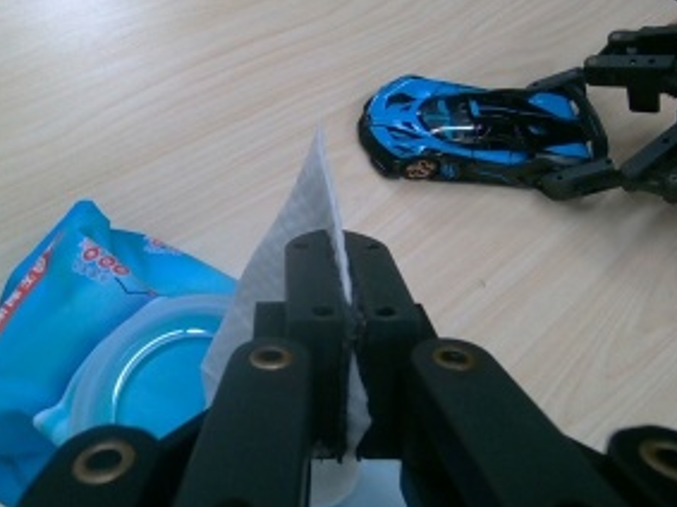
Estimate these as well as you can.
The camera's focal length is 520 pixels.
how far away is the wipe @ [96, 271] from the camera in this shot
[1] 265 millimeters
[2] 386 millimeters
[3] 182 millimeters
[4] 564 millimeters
3

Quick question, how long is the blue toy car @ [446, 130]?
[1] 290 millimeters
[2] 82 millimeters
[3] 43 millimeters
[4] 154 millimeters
4

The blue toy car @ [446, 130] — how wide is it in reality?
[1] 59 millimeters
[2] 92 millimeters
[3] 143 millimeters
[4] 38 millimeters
1

